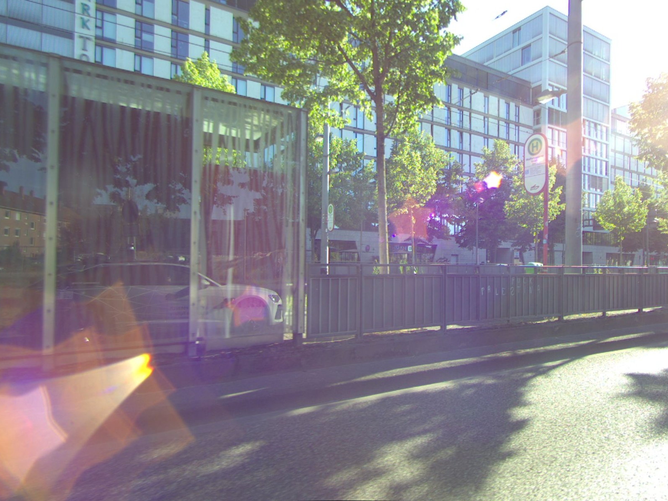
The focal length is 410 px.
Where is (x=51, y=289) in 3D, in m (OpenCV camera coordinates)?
(-2.53, 0.34, 3.81)

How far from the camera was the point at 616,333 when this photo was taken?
22.7 feet

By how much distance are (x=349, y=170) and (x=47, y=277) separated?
28432 millimetres

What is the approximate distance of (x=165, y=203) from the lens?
4.30 m

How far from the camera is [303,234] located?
15.8ft

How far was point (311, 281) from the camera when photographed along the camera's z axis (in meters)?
4.95

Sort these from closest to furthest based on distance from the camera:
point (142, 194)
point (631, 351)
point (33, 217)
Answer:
point (33, 217) < point (142, 194) < point (631, 351)

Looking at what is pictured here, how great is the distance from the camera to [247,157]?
4700 millimetres

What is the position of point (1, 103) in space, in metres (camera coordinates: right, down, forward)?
(-2.85, -1.21, 3.66)

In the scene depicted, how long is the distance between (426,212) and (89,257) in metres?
32.2

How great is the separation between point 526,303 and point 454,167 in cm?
3040

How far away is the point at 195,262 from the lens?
4503mm

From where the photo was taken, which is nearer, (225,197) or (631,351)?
(225,197)

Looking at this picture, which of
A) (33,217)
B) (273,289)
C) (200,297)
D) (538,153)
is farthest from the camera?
(538,153)

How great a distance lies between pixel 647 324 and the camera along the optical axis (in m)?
7.94

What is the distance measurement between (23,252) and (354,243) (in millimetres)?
44865

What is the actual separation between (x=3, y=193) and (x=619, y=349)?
8.21 m

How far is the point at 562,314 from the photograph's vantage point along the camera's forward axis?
24.0 ft

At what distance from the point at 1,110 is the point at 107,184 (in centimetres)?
94

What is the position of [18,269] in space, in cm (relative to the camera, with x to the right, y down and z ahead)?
(-275, 16, 371)

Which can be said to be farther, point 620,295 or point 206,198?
point 620,295

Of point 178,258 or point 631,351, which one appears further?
point 631,351

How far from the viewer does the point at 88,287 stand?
13.1ft
